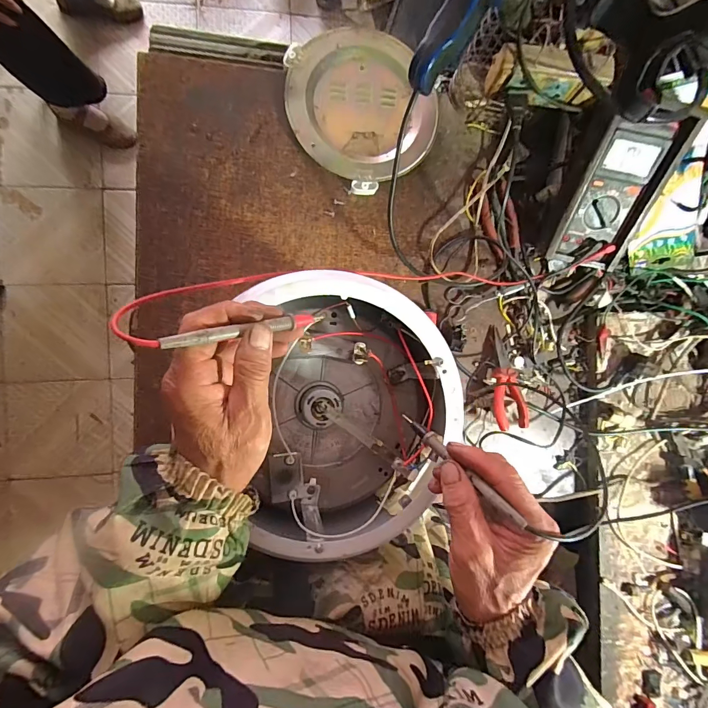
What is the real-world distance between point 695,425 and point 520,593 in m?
0.523

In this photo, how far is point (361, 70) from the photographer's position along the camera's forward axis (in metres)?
0.527

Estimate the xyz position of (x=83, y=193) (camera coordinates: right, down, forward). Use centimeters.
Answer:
(-74.4, -44.2, 107.8)

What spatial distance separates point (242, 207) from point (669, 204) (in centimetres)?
57.0

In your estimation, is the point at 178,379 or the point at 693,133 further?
the point at 693,133

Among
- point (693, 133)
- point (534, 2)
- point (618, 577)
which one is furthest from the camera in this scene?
point (618, 577)

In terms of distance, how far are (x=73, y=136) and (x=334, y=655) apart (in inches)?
53.41

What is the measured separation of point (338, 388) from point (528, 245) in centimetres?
37.9

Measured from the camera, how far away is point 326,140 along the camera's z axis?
514 millimetres

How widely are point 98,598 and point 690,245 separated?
76.5 cm

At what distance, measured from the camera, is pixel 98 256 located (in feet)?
3.742

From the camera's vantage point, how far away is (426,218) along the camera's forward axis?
0.553m

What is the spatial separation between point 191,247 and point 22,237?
2.930ft

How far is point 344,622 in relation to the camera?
0.317 m

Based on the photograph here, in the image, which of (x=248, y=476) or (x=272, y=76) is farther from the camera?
(x=272, y=76)

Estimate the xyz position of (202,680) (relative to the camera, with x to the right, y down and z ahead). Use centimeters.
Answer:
(-8.3, 17.9, 21.5)

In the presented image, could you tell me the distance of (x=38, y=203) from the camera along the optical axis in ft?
3.446

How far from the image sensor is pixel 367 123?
526 millimetres

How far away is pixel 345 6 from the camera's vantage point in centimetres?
124.8

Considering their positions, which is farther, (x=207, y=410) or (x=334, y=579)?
(x=334, y=579)

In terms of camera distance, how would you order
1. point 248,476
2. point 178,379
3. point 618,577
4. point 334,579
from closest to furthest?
point 178,379, point 248,476, point 334,579, point 618,577

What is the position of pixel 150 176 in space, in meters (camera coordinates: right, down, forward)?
(-0.246, -0.215, 0.473)

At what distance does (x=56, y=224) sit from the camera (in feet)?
3.509
